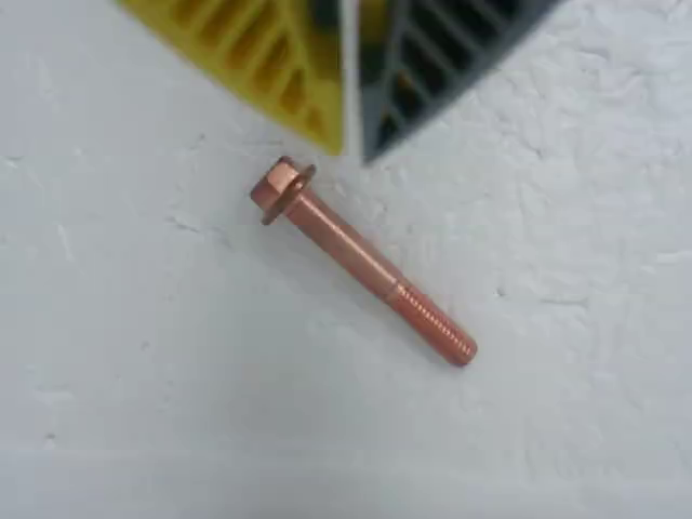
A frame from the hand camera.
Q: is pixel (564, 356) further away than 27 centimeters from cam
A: No
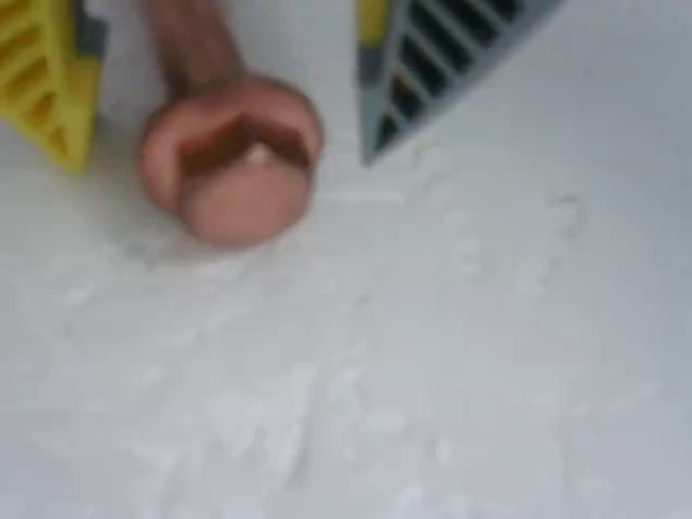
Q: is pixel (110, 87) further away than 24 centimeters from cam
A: No
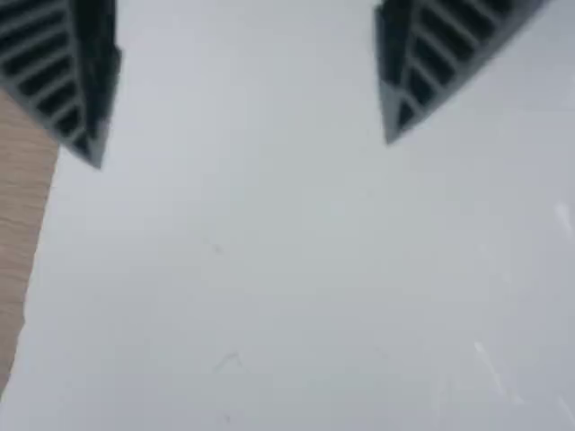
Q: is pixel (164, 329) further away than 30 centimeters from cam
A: No
